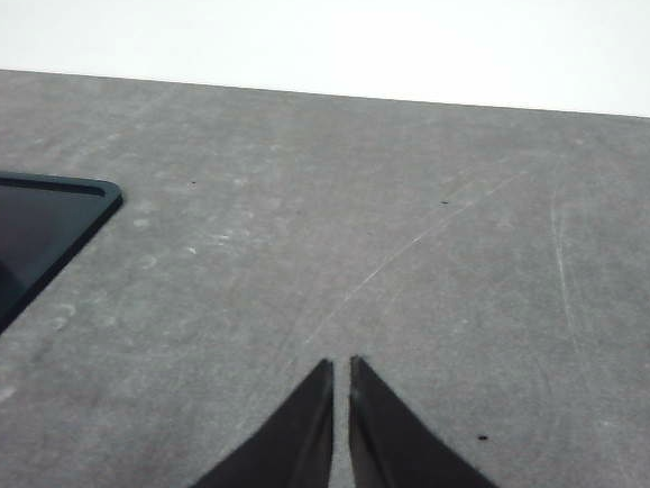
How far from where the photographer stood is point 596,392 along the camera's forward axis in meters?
0.273

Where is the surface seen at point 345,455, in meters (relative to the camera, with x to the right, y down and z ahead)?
(0.010, 0.099, 0.237)

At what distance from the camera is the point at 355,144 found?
55.8cm

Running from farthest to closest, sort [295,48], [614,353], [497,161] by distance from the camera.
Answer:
[295,48], [497,161], [614,353]

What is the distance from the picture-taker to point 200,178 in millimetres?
471

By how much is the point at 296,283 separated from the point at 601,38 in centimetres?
53.6

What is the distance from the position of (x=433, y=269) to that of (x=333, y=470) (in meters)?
0.176

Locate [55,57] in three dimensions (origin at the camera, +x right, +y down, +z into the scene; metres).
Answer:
(-0.368, -0.254, 0.714)

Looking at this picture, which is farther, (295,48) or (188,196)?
(295,48)

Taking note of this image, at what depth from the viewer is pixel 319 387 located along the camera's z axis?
10.7 cm

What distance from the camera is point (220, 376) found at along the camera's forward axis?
275mm

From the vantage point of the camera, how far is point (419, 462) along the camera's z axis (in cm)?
7.7

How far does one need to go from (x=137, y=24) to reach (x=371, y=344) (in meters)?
0.581

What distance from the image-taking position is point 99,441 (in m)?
0.240

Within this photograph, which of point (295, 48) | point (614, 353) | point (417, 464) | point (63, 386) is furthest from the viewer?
point (295, 48)

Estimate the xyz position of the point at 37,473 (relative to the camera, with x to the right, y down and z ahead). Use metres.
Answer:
(-0.125, 0.100, 0.224)

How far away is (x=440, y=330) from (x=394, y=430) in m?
0.233

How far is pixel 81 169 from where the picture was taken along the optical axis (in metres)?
0.476

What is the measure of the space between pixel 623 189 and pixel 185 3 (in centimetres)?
55.6

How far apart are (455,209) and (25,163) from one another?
394mm

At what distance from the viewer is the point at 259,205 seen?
17.11 inches

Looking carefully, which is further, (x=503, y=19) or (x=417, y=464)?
(x=503, y=19)

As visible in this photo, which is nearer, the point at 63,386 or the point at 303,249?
the point at 63,386
